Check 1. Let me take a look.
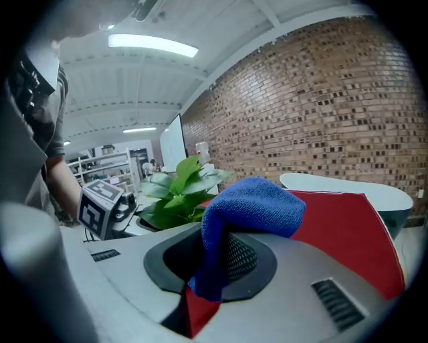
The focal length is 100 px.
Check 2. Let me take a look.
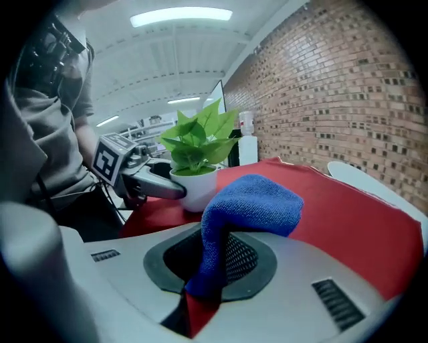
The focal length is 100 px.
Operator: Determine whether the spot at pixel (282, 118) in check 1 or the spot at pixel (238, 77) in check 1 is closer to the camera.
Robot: the spot at pixel (282, 118) in check 1
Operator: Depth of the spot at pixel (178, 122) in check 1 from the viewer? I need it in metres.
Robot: roughly 1.6 meters
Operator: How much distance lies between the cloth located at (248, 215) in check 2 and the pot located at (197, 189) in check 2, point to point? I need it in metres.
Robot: roughly 0.1 meters
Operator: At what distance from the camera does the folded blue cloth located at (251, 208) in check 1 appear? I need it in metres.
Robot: roughly 0.1 meters
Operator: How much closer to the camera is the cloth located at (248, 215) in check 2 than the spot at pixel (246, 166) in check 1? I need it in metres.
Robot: 1.6 meters
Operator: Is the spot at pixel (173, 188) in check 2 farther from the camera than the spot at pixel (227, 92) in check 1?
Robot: no
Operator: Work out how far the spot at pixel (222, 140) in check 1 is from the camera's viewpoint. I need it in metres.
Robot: roughly 2.0 meters
